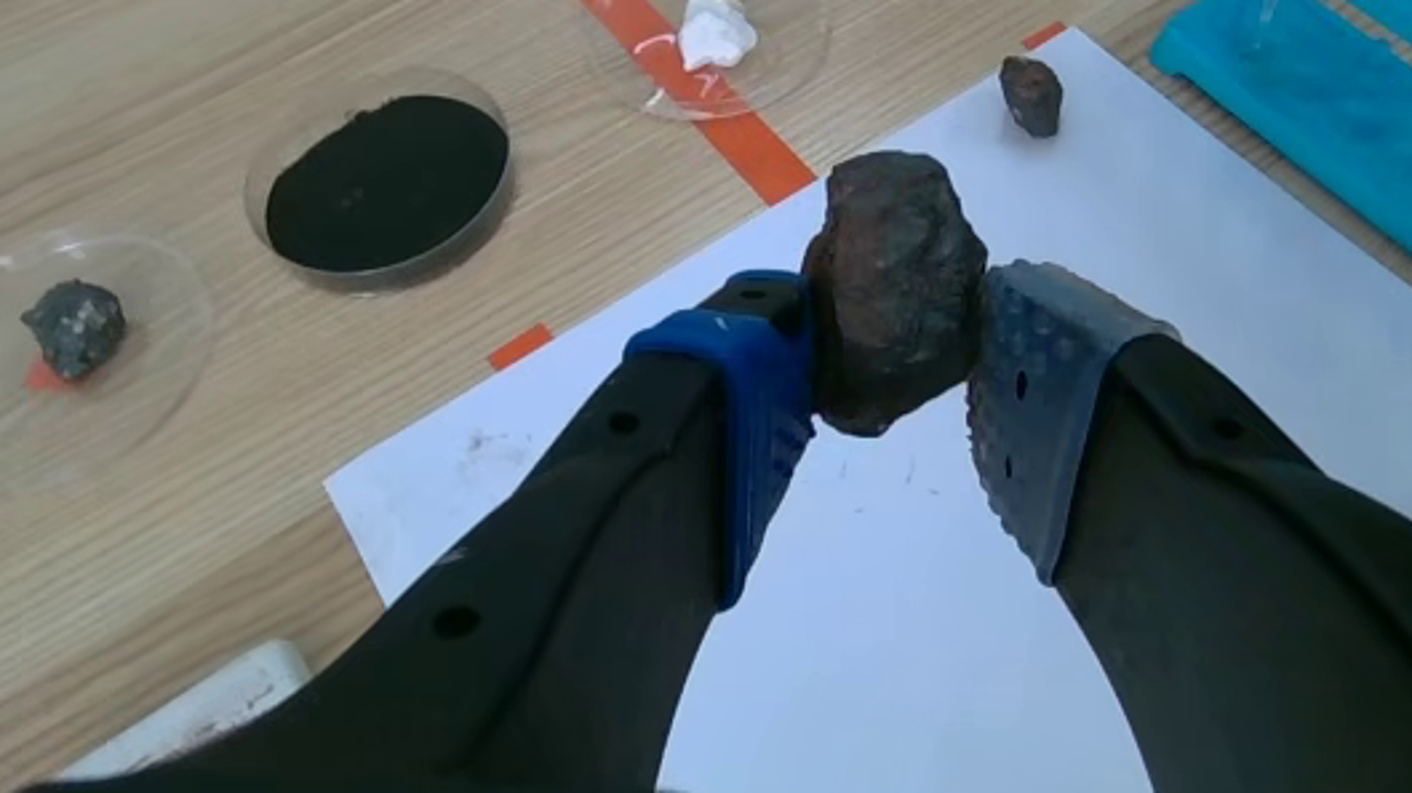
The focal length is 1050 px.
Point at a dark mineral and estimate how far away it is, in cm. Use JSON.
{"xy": [892, 265], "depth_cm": 12.6}
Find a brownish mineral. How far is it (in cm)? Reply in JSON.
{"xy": [1031, 84], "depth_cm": 34.1}
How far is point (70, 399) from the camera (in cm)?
31.3
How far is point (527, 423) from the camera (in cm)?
30.4
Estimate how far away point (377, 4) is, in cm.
40.1
